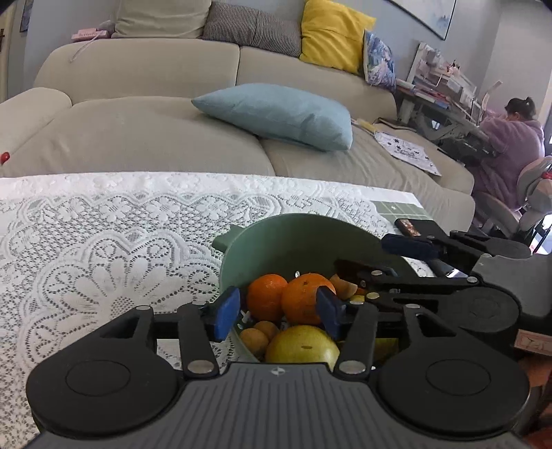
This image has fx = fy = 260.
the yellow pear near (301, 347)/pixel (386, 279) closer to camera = pixel (386, 279)
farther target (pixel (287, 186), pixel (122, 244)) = pixel (287, 186)
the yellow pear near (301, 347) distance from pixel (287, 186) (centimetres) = 35.8
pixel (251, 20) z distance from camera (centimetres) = 90.1
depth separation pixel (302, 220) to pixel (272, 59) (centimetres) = 74.1
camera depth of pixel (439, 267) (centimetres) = 37.2
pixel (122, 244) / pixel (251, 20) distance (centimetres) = 118.1
